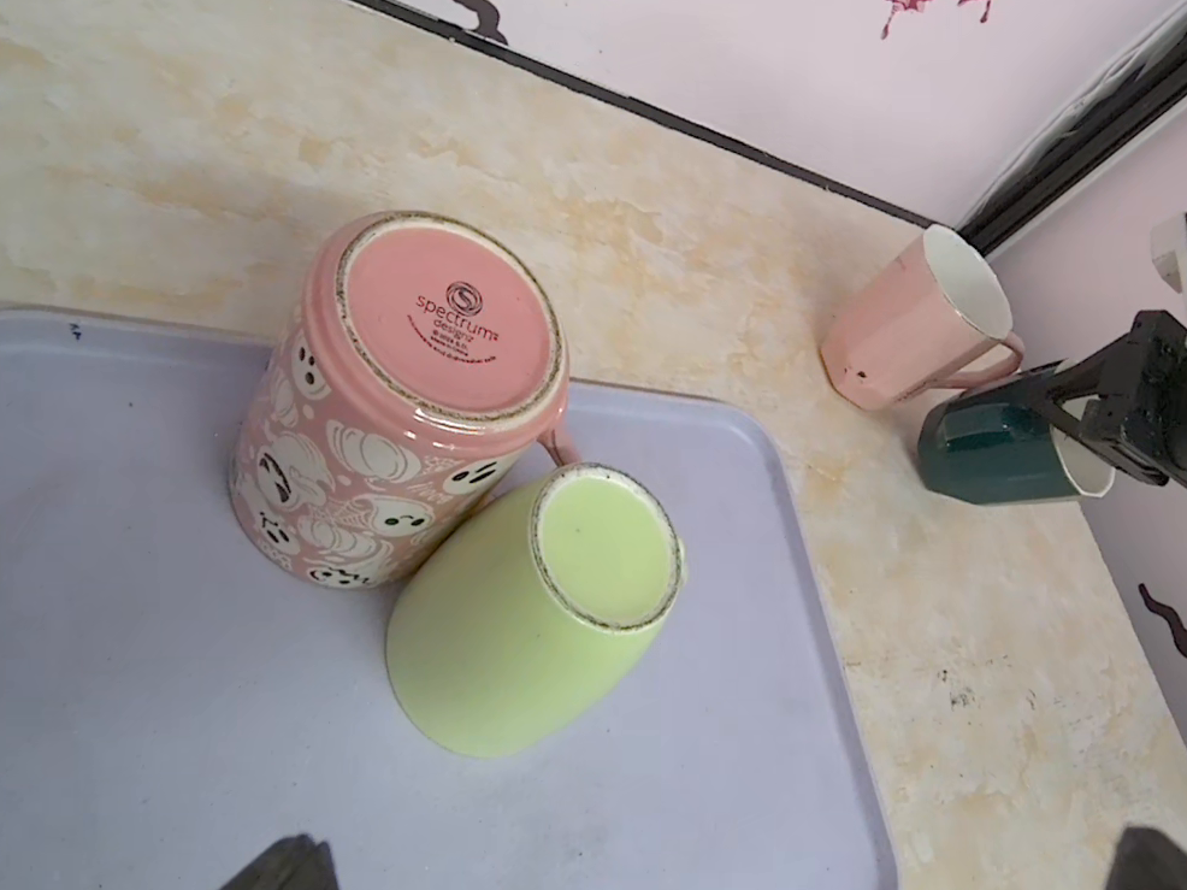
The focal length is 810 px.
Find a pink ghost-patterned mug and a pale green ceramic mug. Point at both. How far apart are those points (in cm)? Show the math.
Pink ghost-patterned mug: pixel (414, 388), depth ≈ 23.6 cm
Pale green ceramic mug: pixel (535, 603), depth ≈ 24.9 cm
Offset in the image plane ≈ 7.0 cm
Depth offset = 24.9 - 23.6 = 1.3 cm
Distance = √(offset in the image plane² + depth offset²) = √(7.0² + 1.3²) = 7.1 cm
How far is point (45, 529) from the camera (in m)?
0.262
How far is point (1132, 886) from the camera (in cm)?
8.6
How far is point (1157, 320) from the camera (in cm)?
40.0
